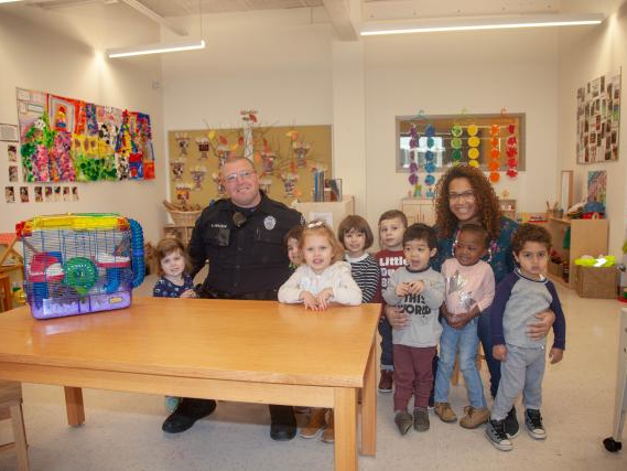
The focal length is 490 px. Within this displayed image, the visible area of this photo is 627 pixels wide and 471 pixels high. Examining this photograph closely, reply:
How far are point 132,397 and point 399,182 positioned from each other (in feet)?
16.5

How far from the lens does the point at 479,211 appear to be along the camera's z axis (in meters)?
2.42

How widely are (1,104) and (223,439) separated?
13.5 ft

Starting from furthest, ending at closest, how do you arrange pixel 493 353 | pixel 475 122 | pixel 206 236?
pixel 475 122 → pixel 206 236 → pixel 493 353

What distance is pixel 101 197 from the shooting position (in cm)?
604

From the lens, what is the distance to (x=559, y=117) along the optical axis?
6.52 m

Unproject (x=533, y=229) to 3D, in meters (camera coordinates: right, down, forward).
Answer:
(0.97, -0.02, 2.13)

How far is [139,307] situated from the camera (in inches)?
80.1

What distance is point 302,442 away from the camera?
2297 mm

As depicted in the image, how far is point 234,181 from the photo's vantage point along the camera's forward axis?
2502 mm

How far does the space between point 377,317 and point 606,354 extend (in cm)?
238

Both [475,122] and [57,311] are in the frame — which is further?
[475,122]

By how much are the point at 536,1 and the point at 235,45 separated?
419 centimetres

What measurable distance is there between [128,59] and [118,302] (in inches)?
220

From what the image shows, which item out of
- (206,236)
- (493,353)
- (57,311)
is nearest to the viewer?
(57,311)

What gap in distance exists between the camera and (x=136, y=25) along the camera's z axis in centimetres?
666

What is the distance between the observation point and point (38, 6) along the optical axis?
5.20 meters

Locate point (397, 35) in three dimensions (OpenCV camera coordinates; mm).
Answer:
(1169, -2781, 6750)

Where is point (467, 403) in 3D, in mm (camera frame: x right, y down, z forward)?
(854, 927, 2670)

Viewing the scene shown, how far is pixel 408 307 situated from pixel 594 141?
4275 millimetres

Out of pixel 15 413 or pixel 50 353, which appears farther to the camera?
pixel 15 413

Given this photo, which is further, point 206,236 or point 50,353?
point 206,236

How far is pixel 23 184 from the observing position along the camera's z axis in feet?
16.3
